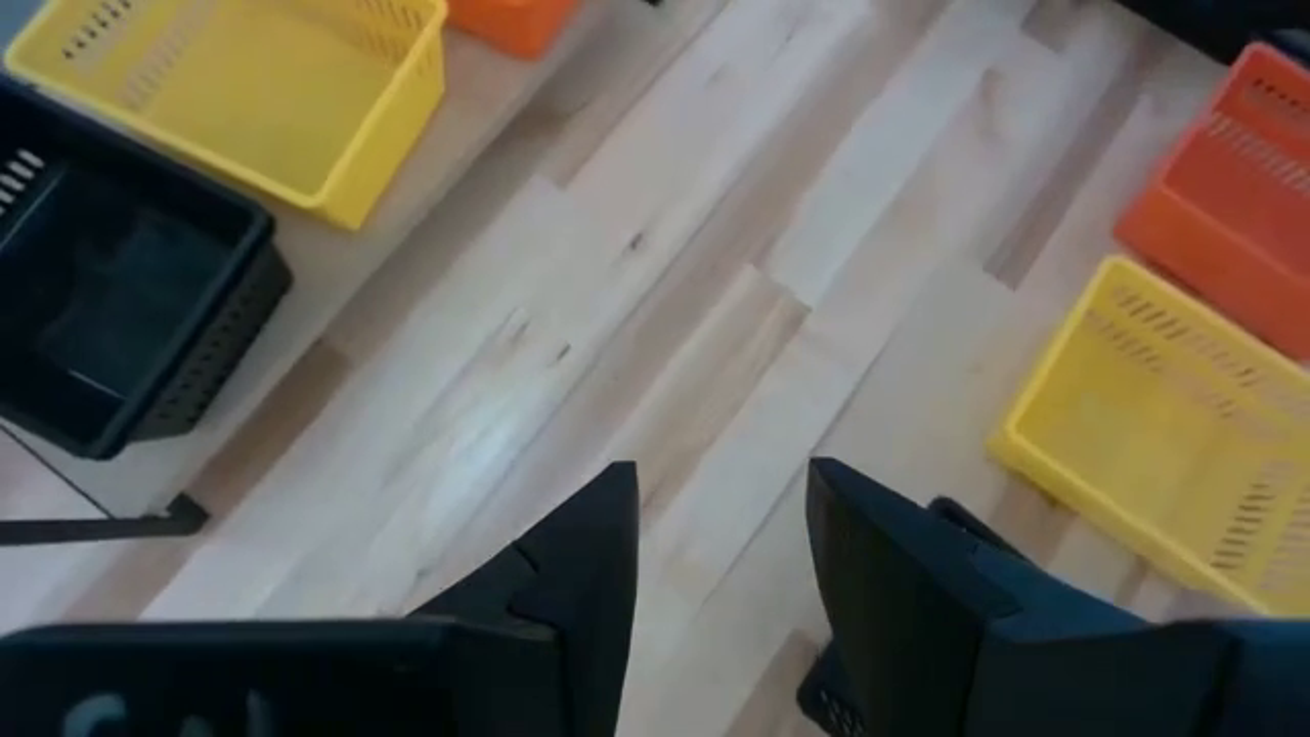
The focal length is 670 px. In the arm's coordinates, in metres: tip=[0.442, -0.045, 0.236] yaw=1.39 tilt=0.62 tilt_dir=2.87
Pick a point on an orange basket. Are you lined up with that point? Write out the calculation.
Orange basket: pixel (1194, 222)
Going straight down, the gripper lands at: (653, 536)
Gap right in the image ≈ 0.278 m
Gap up in the image ≈ 0.155 m
Image right, in the arm's axes = (cos(yaw), sin(yaw)) = (cos(1.39), sin(1.39)) = (0.180, 0.984)
Image up, in the arm's axes = (-sin(yaw), cos(yaw)) = (-0.984, 0.180)
Move = gap right * image right + gap up * image up = 0.278 * (0.180, 0.984) + 0.155 * (-0.984, 0.180) = (-0.102, 0.301) m
New position = tip + move = (0.442, -0.045) + (-0.102, 0.301) = (0.340, 0.256) m
Distance to move = sqrt((-0.102)^2 + 0.301^2) = 0.318 m
Lined up (within 0.02 m)? 0.318 >= 0.02, so no
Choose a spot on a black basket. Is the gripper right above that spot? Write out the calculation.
Black basket: pixel (144, 269)
Going straight down, the gripper lands at: (653, 536)
Gap right in the image ≈ -0.246 m
Gap up in the image ≈ 0.122 m
Image right, in the arm's axes = (cos(yaw), sin(yaw)) = (cos(1.39), sin(1.39)) = (0.180, 0.984)
Image up, in the arm's axes = (-sin(yaw), cos(yaw)) = (-0.984, 0.180)
Move = gap right * image right + gap up * image up = -0.246 * (0.180, 0.984) + 0.122 * (-0.984, 0.180) = (-0.164, -0.220) m
New position = tip + move = (0.442, -0.045) + (-0.164, -0.220) = (0.278, -0.265) m
Distance to move = sqrt((-0.164)^2 + (-0.220)^2) = 0.274 m
Lined up (within 0.02 m)? 0.274 >= 0.02, so no
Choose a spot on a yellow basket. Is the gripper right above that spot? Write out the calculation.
Yellow basket: pixel (1157, 422)
Going straight down, the gripper lands at: (653, 536)
Gap right in the image ≈ 0.275 m
Gap up in the image ≈ 0.059 m
Image right, in the arm's axes = (cos(yaw), sin(yaw)) = (cos(1.39), sin(1.39)) = (0.180, 0.984)
Image up, in the arm's axes = (-sin(yaw), cos(yaw)) = (-0.984, 0.180)
Move = gap right * image right + gap up * image up = 0.275 * (0.180, 0.984) + 0.059 * (-0.984, 0.180) = (-0.009, 0.281) m
New position = tip + move = (0.442, -0.045) + (-0.009, 0.281) = (0.433, 0.236) m
Distance to move = sqrt((-0.009)^2 + 0.281^2) = 0.281 m
Lined up (within 0.02 m)? 0.281 >= 0.02, so no
